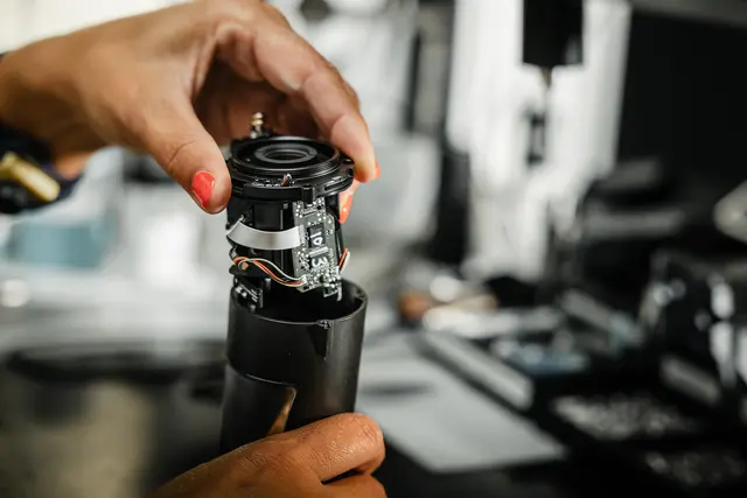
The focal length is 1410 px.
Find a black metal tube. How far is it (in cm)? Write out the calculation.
Pixel: (291, 363)
Edges: (221, 444), (361, 289)
Size in the image = √((361 − 221)² + (444 − 289)²) = 209 px
Physical size ≈ 8.9 cm
Depth = focal length × physical size / size in the image = 1410 × 8.9 / 209 = 60.0 cm
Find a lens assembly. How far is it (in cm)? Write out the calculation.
Pixel: (288, 289)
Edges: (286, 429), (288, 138)
Size in the image = √((288 − 286)² + (429 − 138)²) = 291 px
Physical size ≈ 12.3 cm
Depth = focal length × physical size / size in the image = 1410 × 12.3 / 291 = 59.6 cm
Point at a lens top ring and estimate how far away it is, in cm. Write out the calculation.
Pixel: (287, 169)
Edges: (228, 166), (353, 172)
Size in the image = √((353 − 228)² + (172 − 166)²) = 125 px
Physical size ≈ 5.2 cm
Depth = focal length × physical size / size in the image = 1410 × 5.2 / 125 = 58.7 cm
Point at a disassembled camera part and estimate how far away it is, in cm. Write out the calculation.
Pixel: (285, 214)
Edges: (259, 113), (287, 286)
Size in the image = √((287 − 259)² + (286 − 113)²) = 175 px
Physical size ≈ 7.3 cm
Depth = focal length × physical size / size in the image = 1410 × 7.3 / 175 = 58.8 cm
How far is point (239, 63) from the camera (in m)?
0.73
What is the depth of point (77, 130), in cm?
80.7
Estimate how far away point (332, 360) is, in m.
0.60
